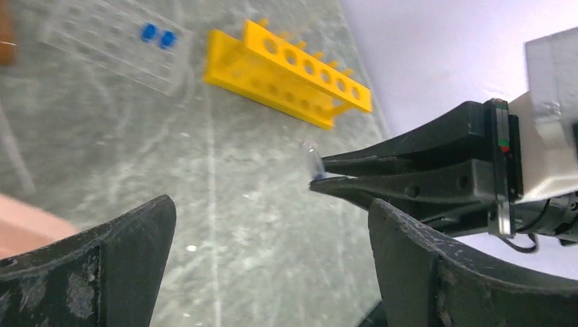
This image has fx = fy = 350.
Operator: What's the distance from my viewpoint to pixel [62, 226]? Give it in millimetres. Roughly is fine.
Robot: 184 millimeters
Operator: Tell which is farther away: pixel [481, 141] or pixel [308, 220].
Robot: Pixel [308, 220]
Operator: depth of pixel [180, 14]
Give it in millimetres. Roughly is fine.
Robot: 442 millimeters
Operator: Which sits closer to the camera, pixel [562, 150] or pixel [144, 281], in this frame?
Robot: Pixel [144, 281]
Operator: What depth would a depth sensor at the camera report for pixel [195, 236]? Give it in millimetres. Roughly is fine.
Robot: 387 millimeters
